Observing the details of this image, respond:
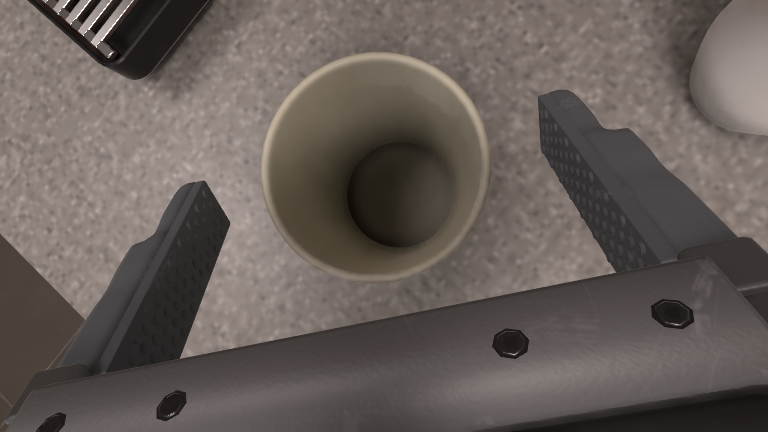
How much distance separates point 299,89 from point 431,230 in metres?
0.108

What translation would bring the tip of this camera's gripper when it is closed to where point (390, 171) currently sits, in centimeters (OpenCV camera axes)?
(0.8, -0.6, 8.9)

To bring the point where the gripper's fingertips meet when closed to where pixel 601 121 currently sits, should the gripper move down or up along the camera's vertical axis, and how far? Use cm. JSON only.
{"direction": "up", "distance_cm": 3.6}

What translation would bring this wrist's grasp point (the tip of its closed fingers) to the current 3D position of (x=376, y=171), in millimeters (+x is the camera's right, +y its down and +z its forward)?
(0, -6, 90)

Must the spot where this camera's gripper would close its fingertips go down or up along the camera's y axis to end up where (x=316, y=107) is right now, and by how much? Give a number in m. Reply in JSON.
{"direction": "up", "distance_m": 0.024}

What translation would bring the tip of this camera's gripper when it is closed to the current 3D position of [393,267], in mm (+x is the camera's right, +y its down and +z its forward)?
(8, 36, 10)

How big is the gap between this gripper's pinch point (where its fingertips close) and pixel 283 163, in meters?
0.037

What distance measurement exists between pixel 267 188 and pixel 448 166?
4.08 inches

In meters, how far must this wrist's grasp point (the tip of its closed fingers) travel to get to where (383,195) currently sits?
0.089

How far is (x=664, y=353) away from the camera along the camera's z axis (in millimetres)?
55

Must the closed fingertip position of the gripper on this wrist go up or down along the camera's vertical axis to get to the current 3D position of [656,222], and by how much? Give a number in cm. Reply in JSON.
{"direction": "down", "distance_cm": 1.9}

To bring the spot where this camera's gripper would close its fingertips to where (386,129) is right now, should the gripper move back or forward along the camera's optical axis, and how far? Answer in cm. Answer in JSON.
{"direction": "forward", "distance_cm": 7.0}

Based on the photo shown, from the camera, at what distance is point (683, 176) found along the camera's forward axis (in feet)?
0.824

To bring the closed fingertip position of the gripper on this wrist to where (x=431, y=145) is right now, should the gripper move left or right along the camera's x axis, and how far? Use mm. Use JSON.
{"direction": "right", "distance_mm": 28}

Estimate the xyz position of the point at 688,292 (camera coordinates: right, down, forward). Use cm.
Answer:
(4.0, 1.0, 6.1)

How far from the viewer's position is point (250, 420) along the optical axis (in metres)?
0.063

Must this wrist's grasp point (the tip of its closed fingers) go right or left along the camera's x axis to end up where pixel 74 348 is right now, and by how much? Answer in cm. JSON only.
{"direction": "left", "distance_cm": 6.6}

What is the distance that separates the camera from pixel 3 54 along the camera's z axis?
31.7 cm

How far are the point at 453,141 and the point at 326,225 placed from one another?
65 mm

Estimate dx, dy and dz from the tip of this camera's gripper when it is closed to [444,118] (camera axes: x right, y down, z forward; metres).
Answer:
(0.028, -0.021, 0.027)
